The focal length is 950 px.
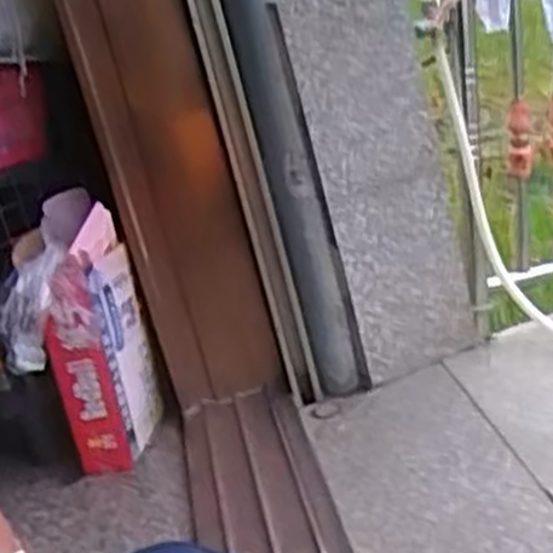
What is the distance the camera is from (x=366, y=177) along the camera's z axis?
1.602 meters

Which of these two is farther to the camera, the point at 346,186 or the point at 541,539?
the point at 346,186

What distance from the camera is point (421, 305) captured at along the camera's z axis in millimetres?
1666

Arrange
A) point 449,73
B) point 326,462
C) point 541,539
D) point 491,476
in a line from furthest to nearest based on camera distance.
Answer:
point 449,73, point 326,462, point 491,476, point 541,539

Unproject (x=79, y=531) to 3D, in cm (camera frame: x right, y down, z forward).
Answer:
(-29.9, 39.0, 147.6)

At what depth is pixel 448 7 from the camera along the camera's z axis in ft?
5.471

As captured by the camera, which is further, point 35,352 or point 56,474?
point 56,474

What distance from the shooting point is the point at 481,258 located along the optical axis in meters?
1.718

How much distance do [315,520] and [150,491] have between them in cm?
33.7

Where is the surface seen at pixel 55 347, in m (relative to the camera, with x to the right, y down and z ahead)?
(-0.353, 0.116, 1.568)

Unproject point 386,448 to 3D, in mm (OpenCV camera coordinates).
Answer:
(172, 269, 1475)

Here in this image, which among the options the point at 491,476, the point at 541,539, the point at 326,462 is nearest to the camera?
the point at 541,539

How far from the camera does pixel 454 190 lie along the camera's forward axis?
1700mm

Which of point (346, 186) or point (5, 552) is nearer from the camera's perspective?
point (5, 552)

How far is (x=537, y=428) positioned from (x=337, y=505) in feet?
1.071

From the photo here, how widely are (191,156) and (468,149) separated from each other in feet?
1.622

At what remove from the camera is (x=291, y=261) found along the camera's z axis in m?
1.632

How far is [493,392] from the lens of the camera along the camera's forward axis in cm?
150.4

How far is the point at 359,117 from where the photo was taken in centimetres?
159.0

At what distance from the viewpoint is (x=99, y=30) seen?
1.562 metres

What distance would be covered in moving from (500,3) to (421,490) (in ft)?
2.756

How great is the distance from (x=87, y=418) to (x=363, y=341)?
475mm

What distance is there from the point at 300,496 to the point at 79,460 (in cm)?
45.3
